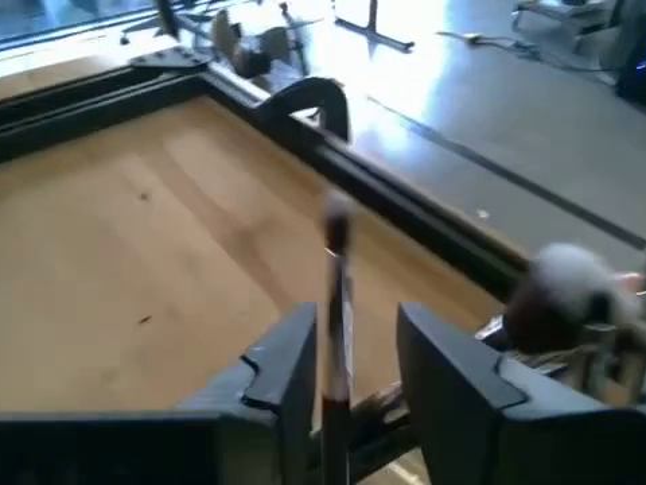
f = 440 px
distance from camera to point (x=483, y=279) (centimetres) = 24.7
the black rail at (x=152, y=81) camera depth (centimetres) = 41.0
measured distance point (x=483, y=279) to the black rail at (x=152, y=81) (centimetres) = 34.3
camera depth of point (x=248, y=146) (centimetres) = 36.0
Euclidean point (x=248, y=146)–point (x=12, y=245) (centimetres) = 17.8
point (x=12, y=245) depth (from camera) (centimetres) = 27.5
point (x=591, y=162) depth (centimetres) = 183.2
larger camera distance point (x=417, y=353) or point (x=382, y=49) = point (x=382, y=49)
